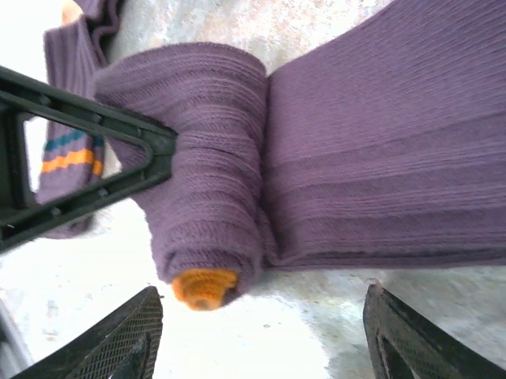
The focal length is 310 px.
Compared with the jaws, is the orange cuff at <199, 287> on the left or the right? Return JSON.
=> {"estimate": "left"}
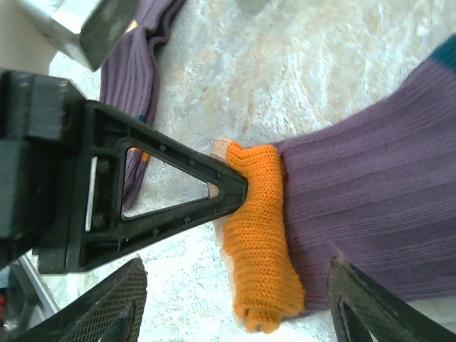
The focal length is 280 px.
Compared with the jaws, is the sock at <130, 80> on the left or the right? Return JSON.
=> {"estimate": "left"}
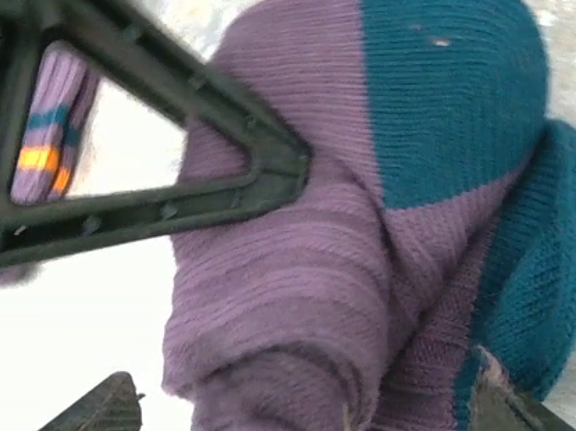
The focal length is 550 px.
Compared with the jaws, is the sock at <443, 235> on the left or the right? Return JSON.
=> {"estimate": "right"}
